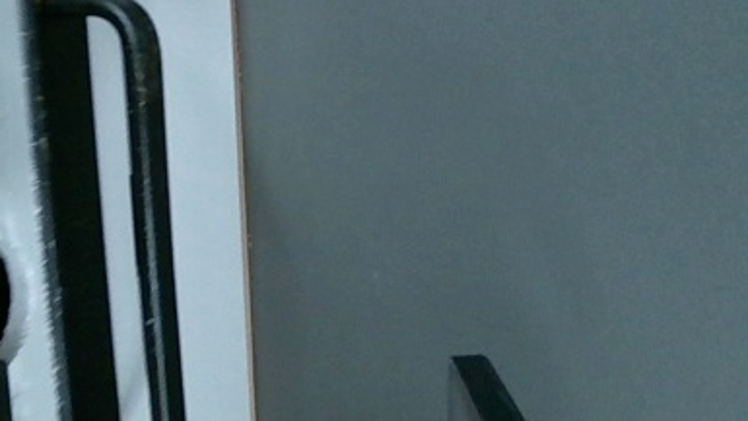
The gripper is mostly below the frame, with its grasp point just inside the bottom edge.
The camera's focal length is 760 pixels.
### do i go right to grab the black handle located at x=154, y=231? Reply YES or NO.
NO

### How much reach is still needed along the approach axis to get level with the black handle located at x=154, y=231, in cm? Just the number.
7.0

